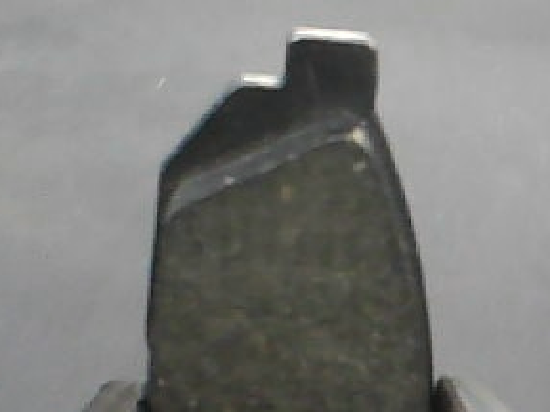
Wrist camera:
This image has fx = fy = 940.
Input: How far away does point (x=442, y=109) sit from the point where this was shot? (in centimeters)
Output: 65.3 cm
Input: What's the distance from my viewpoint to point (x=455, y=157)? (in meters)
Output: 0.609 m
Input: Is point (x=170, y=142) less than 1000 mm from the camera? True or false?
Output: true
